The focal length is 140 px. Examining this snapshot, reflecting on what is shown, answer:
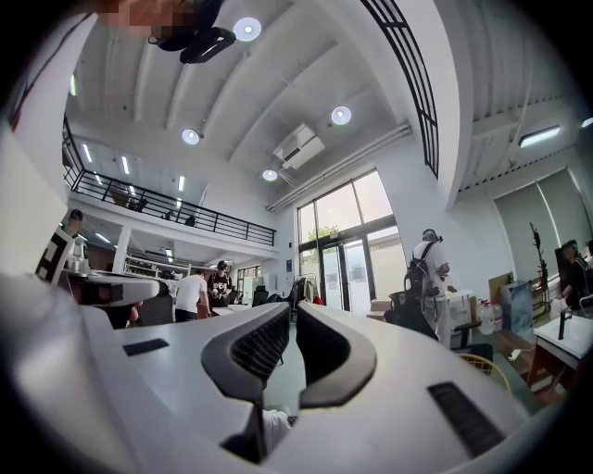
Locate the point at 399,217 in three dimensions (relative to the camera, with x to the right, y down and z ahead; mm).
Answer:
(2765, -507, 3216)

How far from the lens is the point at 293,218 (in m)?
6.07

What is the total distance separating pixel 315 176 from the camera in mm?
4930

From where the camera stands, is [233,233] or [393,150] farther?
[233,233]

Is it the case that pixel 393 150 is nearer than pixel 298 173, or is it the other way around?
pixel 393 150

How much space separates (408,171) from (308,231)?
13.315ft

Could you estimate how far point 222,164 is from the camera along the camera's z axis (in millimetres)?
5646

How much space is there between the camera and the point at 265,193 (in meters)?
6.90

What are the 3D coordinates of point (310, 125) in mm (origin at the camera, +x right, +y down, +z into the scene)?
(525, -3911, 4172)

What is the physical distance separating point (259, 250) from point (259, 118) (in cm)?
498.9

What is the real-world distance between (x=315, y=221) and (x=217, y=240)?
3746 mm

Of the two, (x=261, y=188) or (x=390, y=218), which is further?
(x=261, y=188)

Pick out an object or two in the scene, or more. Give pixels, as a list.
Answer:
- glass doors [356,276]

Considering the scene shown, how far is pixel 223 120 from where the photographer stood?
387.4cm

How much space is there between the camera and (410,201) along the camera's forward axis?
119.09 inches

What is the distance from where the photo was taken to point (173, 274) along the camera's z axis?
3407 mm

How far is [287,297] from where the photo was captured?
5.09 metres

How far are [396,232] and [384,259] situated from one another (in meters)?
0.81
